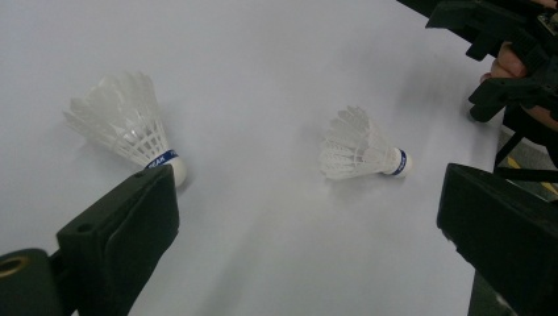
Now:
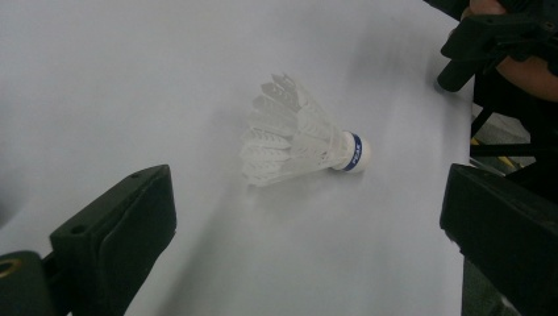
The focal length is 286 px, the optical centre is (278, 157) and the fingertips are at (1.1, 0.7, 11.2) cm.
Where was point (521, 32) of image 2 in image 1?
[528, 90]
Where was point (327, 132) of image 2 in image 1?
[383, 146]
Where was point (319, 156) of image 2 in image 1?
[374, 163]
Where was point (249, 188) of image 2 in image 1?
[325, 181]
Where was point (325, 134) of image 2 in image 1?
[382, 148]
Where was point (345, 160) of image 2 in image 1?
[393, 167]
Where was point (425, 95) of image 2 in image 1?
[459, 123]
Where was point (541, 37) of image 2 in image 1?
[543, 94]
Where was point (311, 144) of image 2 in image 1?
[370, 154]
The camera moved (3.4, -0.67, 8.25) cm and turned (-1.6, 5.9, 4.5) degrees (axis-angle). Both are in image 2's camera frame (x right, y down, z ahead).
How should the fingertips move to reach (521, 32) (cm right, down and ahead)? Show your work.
Match in image 1: (528, 90)
Lens distortion: small
With the camera's turn undone = (528, 90) rotated by (1.6, -5.9, -4.5) degrees = (476, 70)
Parallax in x = 476 - 521 = -45 px
Pixels from centre = 476 - 278 = 198 px
Depth = (focal length × move right - pixels from centre × move ahead) / parallax = (286 × 3.4 - 198 × 8.25) / (-45) = (972.4 - 1633.5) / (-45) = -661.1 / (-45) = 14.7 cm
Right of the camera ≈ 12.7 cm
Down from the camera ≈ -6.5 cm
From the fingertips = (right, down, depth) - fingertips = (12.7, -6.5, 14.7) - (1.1, 0.7, 11.2) = (11.6, -7.2, 3.5) cm
Between the fingers? no
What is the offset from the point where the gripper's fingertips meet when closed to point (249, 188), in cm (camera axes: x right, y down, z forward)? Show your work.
Match in image 1: (325, 181)
Lens distortion: small
With the camera's turn undone = (325, 181) rotated by (1.6, -5.9, -4.5) degrees = (297, 170)
Parallax in x = 297 - 249 = 48 px
Pixels from centre = 297 - 278 = 19 px
Depth = (focal length × move right - pixels from centre × move ahead) / parallax = (286 × 3.4 - 19 × 8.25) / 48 = (972.4 - 156.75) / 48 = 815.65 / 48 = 17.0 cm
Right of the camera = (x - centre x) × depth / focal length = (249 - 278) × 17.0 / 286 = -1.7 cm
Down from the camera = (y - centre y) × depth / focal length = (188 - 157) × 17.0 / 286 = 1.8 cm
From the fingertips = (right, down, depth) - fingertips = (-1.7, 1.8, 17.0) - (1.1, 0.7, 11.2) = (-2.8, 1.1, 5.8) cm
Between the fingers? no
